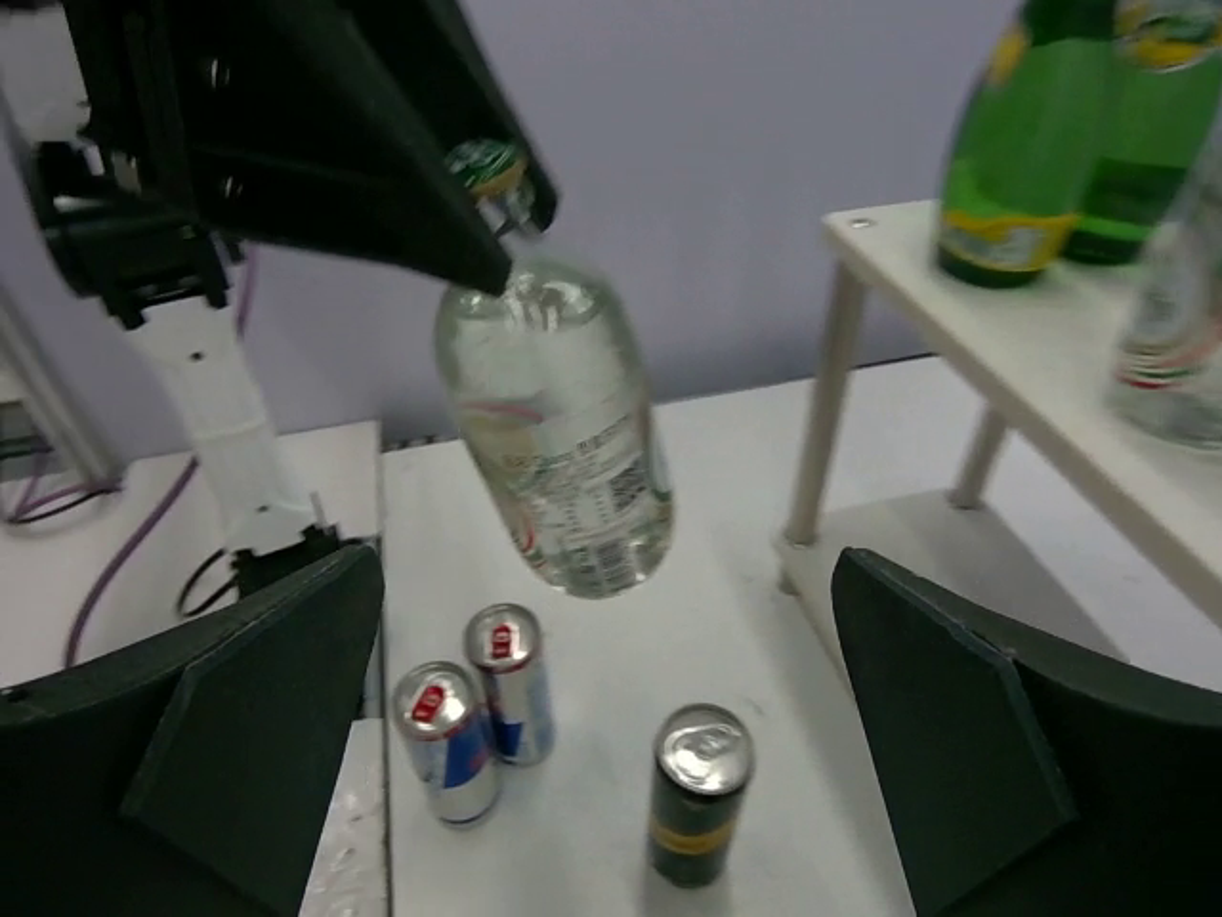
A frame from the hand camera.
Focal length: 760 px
Tell me if the can at column 503, row 639 would slide into a 0.07 m opening without touching the sides.
[A] No
[B] Yes
-> B
Depth of the white shelf leg at column 990, row 434 from the viewer?
[A] 0.603 m
[B] 0.411 m
-> A
How far apart are the white shelf leg at column 990, row 434 and the green-capped bottle at column 1024, row 153 in real space, point to point?
[A] 0.064 m
[B] 0.309 m
[C] 0.140 m
[D] 0.029 m
-> B
